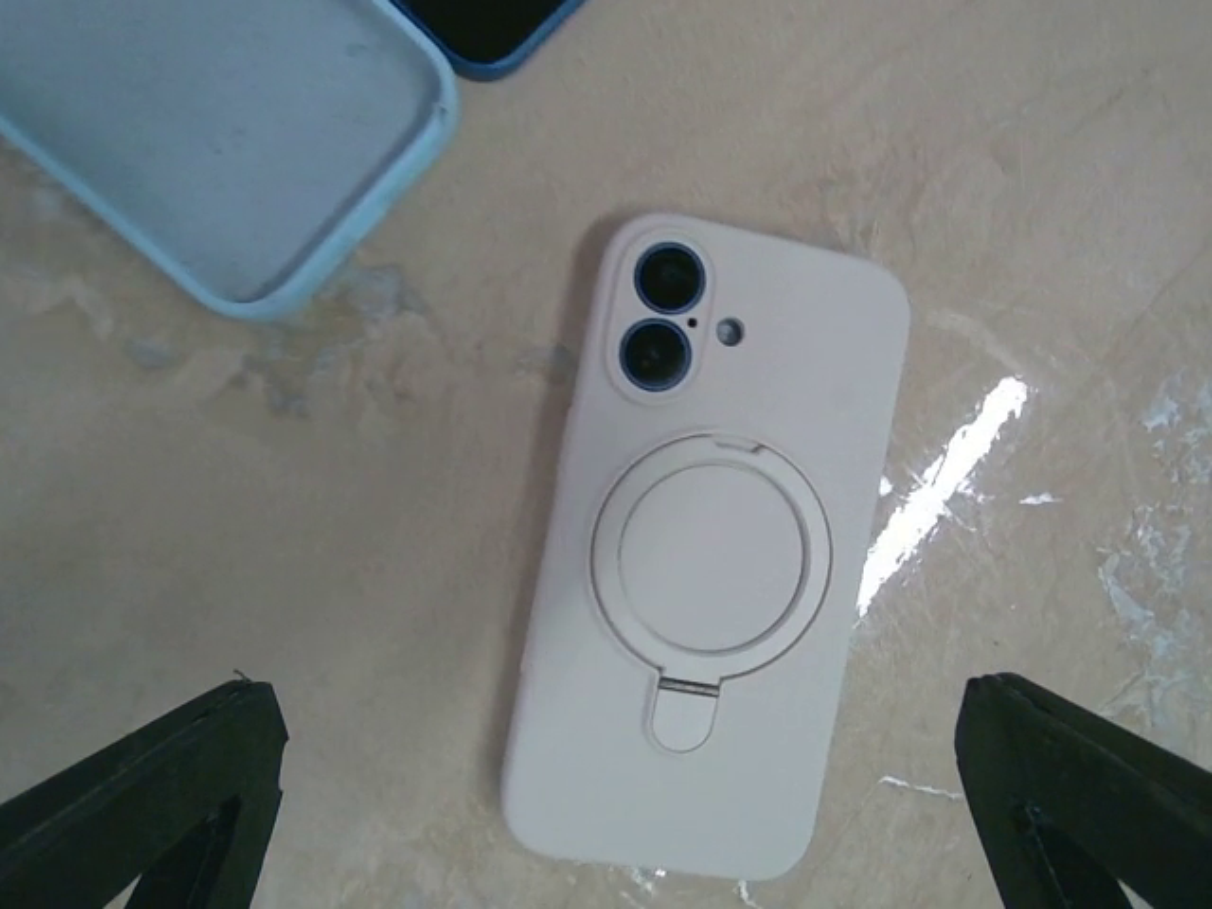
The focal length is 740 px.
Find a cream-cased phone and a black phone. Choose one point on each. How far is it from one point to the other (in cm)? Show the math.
Cream-cased phone: at (730, 421), depth ≈ 17.9 cm
Black phone: at (485, 36), depth ≈ 16.8 cm
Difference across the image ≈ 10.4 cm
Depth difference = 17.9 - 16.8 = 1.1 cm
Distance = sqrt(difference across the image^2 + depth difference^2) = sqrt(10.4^2 + 1.1^2) = 10.5 cm
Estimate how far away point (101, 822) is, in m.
0.07
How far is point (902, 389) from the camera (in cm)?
18.6
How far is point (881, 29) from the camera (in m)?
0.18
